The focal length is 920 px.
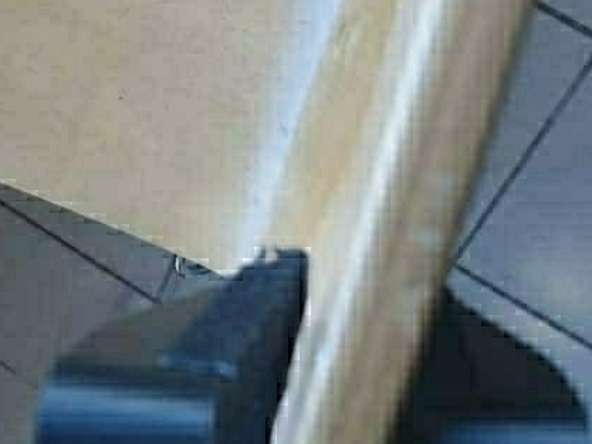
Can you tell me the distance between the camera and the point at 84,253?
1.119 metres

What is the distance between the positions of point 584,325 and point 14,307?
721 millimetres

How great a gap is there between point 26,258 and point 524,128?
0.650 m

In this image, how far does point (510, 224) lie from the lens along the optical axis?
0.903m

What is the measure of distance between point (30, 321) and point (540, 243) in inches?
26.67

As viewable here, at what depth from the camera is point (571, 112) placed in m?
0.829

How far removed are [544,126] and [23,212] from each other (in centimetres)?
63.5

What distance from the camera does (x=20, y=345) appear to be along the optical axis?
1241 mm

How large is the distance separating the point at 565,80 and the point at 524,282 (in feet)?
0.719

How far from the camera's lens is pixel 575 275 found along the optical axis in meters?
0.903

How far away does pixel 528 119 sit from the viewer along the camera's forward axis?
846mm

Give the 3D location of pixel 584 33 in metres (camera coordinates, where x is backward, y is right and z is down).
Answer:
(-0.794, 0.251, -0.165)

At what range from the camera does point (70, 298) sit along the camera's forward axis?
116.5 cm

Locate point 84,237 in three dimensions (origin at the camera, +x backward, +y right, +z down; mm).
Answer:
(-1107, -256, 19)

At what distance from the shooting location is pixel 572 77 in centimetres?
81.3

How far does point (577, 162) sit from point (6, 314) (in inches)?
30.28

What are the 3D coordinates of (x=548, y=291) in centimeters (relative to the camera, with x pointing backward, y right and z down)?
(-92.2, 25.5, 7.0)

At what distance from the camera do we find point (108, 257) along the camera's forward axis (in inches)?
43.62
